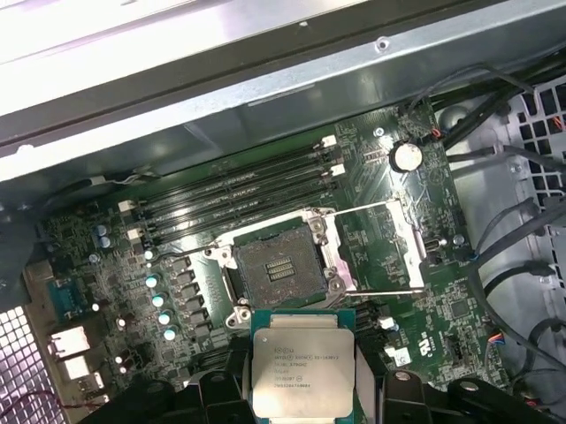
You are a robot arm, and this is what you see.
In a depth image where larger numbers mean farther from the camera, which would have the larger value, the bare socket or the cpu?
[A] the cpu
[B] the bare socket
[B]
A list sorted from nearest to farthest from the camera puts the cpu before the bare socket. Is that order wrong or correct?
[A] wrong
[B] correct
[B]
